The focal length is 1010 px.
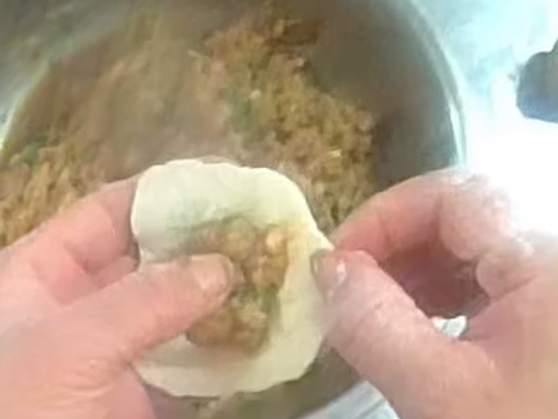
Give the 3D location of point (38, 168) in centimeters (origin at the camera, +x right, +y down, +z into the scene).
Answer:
(-12.3, -2.1, 51.5)

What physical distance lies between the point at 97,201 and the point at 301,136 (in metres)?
0.198

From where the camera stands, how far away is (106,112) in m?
0.506

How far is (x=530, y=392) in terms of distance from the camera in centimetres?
25.2

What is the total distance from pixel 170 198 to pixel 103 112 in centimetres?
20.6

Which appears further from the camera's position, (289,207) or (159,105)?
(159,105)

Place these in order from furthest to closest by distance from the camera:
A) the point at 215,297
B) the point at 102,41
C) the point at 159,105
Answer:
the point at 102,41, the point at 159,105, the point at 215,297

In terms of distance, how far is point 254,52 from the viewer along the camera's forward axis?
54.7 centimetres

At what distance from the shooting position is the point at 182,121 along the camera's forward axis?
48.5cm

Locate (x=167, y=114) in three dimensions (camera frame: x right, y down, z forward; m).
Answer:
(-0.054, -0.046, 0.488)

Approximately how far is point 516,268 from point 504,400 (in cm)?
3.4

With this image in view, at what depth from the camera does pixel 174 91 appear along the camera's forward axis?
486 mm

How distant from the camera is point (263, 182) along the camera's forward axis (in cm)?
30.9

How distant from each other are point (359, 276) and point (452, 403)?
42 millimetres

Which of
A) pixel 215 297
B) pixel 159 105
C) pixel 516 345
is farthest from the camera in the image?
pixel 159 105

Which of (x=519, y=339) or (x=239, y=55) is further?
(x=239, y=55)

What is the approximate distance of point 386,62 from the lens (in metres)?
0.550

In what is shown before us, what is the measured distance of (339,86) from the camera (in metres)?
0.563

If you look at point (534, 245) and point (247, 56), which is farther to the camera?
point (247, 56)

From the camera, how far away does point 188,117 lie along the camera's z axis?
0.484m

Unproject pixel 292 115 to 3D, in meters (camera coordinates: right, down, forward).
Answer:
(0.006, -0.045, 0.498)

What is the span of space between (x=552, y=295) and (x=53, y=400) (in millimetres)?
129

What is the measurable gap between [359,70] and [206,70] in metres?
0.096
